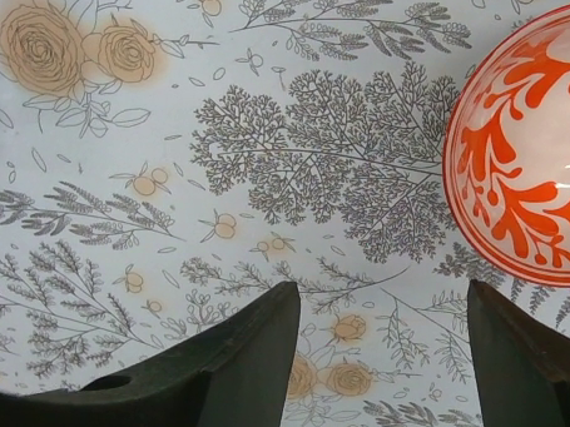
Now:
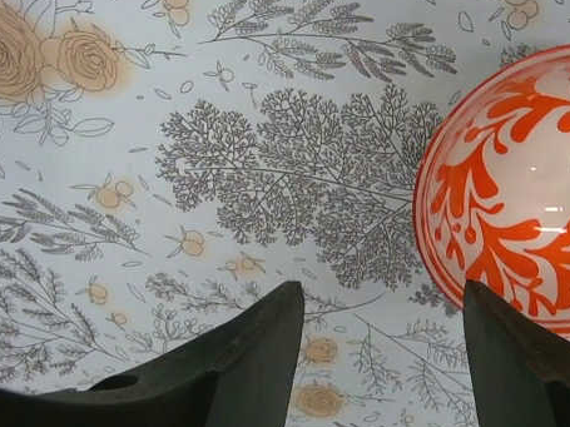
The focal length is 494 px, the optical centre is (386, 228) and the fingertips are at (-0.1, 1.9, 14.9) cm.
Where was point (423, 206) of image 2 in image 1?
[451, 164]
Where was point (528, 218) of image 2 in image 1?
[545, 181]
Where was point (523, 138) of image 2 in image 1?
[537, 103]
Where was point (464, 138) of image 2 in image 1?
[483, 104]
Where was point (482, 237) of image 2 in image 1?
[504, 199]
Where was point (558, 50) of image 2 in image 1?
[567, 8]
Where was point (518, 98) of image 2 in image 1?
[531, 63]
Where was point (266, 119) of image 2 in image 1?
[294, 101]
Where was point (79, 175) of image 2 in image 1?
[117, 165]
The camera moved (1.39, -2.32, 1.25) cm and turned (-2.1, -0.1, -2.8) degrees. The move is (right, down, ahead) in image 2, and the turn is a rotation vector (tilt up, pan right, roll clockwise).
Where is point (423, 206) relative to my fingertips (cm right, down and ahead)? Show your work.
In image 1: (451, 164)
Lens distortion: small
Corrected for the turn = (451, 164) rotated by (2.1, 0.1, 2.8) degrees = (456, 149)
Disparity in y = 149 - 206 = -57 px
Pixels from centre = 149 - 228 = -79 px
Depth = (focal length × move down - pixels from centre × move ahead) / disparity = (494 × (-2.32) - (-79) × 1.25) / (-57) = (-1146.08 - (-98.75)) / (-57) = -1047.33 / (-57) = 18.4 cm
Right of the camera = (x - centre x) × depth / focal length = (423 - 386) × 18.4 / 494 = 1.4 cm
Down from the camera = (y - centre y) × depth / focal length = (206 - 228) × 18.4 / 494 = -0.8 cm
Offset = (right, down, depth) - fingertips = (1.4, -0.8, 18.4) - (-0.1, 1.9, 14.9) = (1.5, -2.7, 3.5) cm
Between the fingers? no
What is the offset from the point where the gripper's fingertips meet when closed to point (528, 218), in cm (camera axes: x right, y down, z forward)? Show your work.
In image 1: (545, 181)
Lens distortion: small
Corrected for the turn = (545, 181) rotated by (2.1, 0.1, 2.8) degrees = (549, 171)
Disparity in y = 171 - 218 = -47 px
Pixels from centre = 171 - 228 = -57 px
Depth = (focal length × move down - pixels from centre × move ahead) / disparity = (494 × (-2.32) - (-57) × 1.25) / (-47) = (-1146.08 - (-71.25)) / (-47) = -1074.83 / (-47) = 22.9 cm
Right of the camera = (x - centre x) × depth / focal length = (528 - 386) × 22.9 / 494 = 6.6 cm
Down from the camera = (y - centre y) × depth / focal length = (218 - 228) × 22.9 / 494 = -0.5 cm
Offset = (right, down, depth) - fingertips = (6.6, -0.5, 22.9) - (-0.1, 1.9, 14.9) = (6.7, -2.4, 8.0) cm
Between the fingers? no
